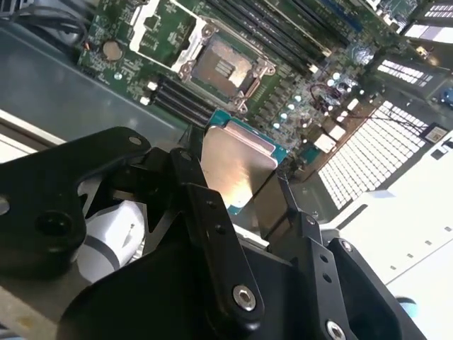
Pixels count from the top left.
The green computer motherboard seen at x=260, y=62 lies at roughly 12.6 in from the camera.
